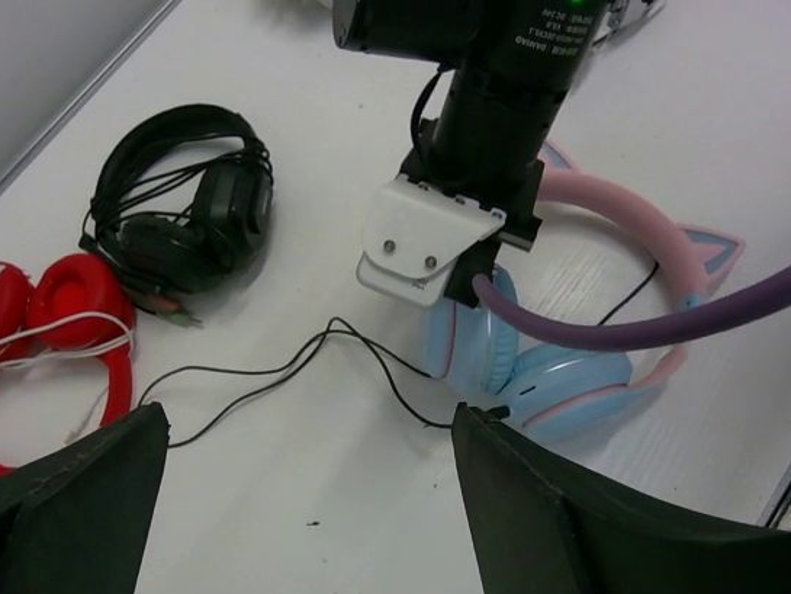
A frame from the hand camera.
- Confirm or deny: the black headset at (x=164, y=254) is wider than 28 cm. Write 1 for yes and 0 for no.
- 0
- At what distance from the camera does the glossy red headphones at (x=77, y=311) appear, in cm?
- about 44.8 cm
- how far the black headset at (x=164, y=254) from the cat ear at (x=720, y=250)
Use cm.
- about 41.3 cm
